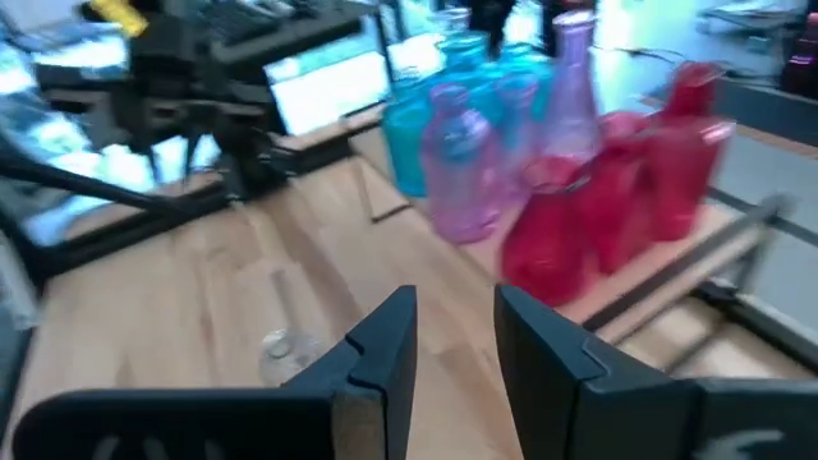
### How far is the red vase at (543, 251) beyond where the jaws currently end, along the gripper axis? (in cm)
about 17 centimetres

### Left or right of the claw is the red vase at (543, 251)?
right

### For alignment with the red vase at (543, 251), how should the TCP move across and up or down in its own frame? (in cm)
8 centimetres to the right, 6 centimetres down

